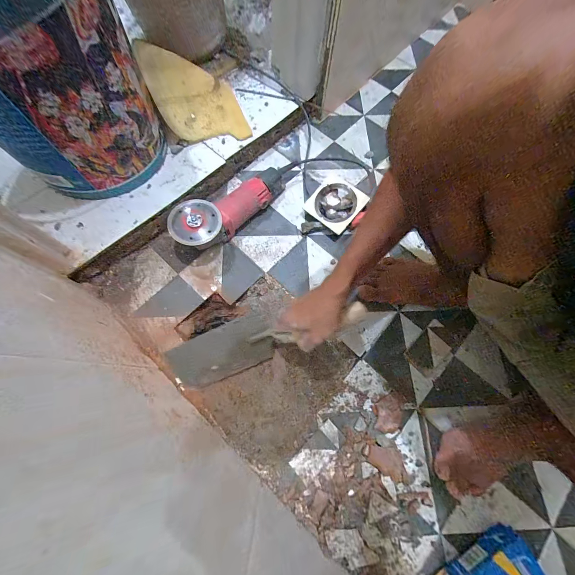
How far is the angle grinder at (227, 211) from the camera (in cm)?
54.1
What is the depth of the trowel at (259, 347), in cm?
47.3
